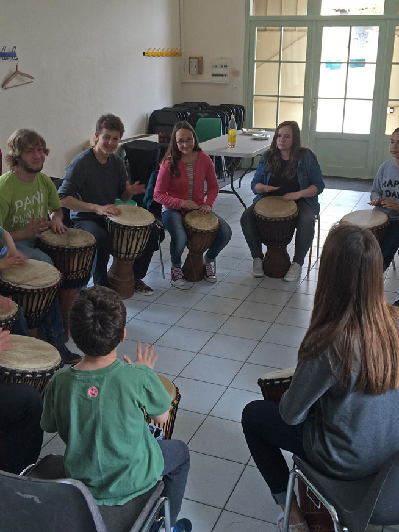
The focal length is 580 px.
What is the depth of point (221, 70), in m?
8.008
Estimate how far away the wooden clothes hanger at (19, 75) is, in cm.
493.0
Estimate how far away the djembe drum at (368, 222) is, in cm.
381.3
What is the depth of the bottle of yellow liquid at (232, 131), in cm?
545.7
